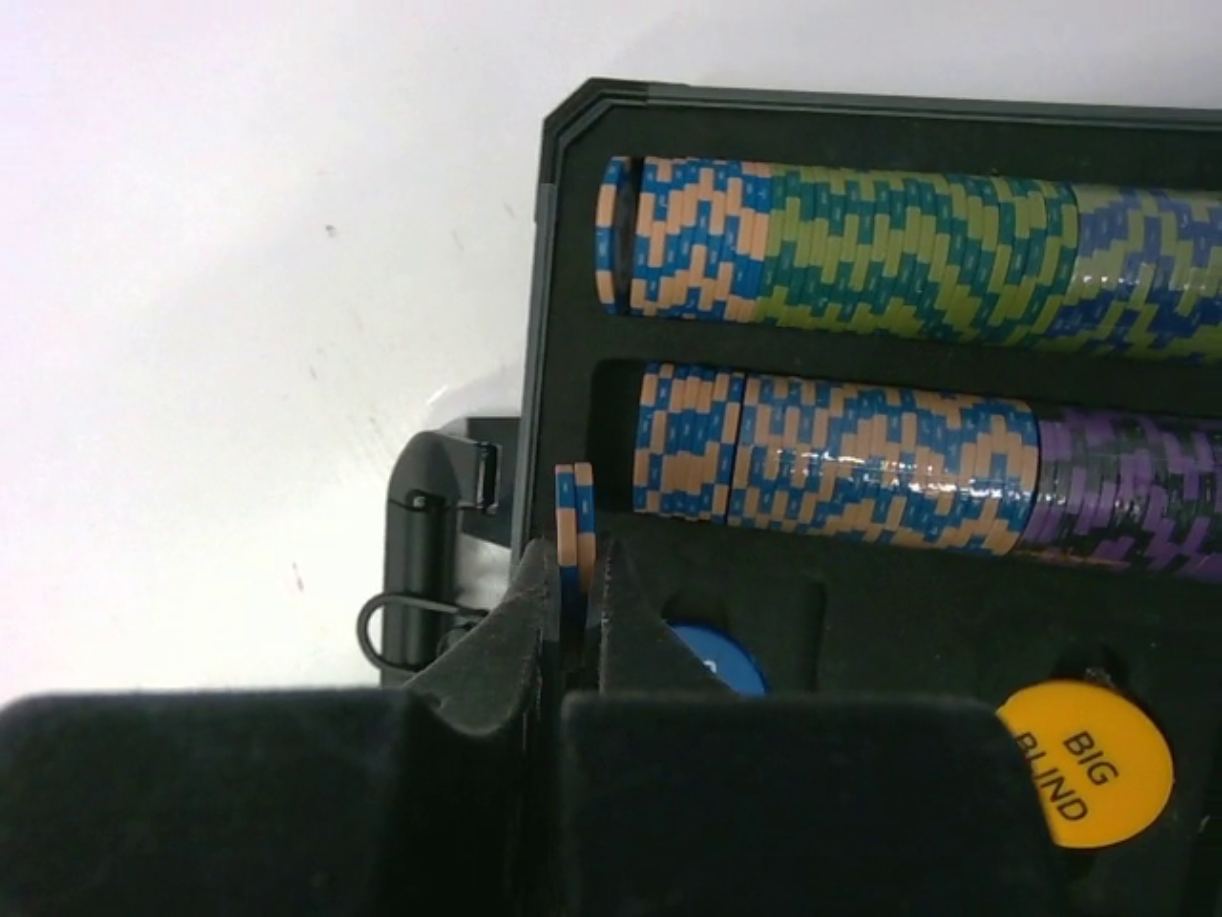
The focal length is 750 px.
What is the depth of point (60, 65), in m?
0.27
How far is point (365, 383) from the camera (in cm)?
26.2
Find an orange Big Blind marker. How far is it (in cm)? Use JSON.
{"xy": [1083, 763], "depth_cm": 20.0}
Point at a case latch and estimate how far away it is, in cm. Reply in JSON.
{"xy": [430, 554], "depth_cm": 24.4}
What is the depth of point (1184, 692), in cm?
19.4
